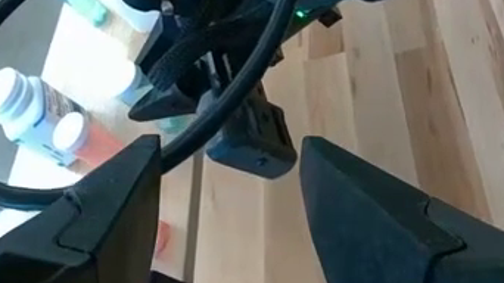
How far away from the viewer does the white bottle seen at (21, 103) sit in cm? Leave out the unit.
Answer:
34.0
Where does the white bottle seen at (21, 103) sit laterally compared with the fingertips in cm?
Answer:
13.6 to the left
